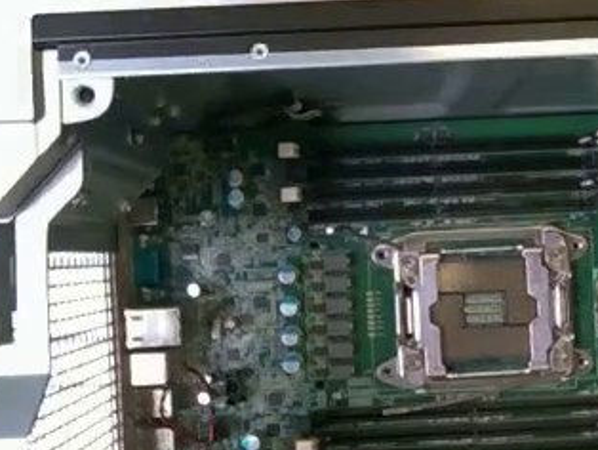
- Guess how far the spot at pixel (x=82, y=73) is from the lens.
- around 0.220 m
- How far away does the spot at pixel (x=159, y=323) sit from the point where this was shot?
- around 0.339 m
- Depth estimate for the spot at pixel (x=484, y=147), please.
- around 0.353 m
- From where this photo was taken, how far away is the spot at pixel (x=31, y=63)?
- around 0.220 m
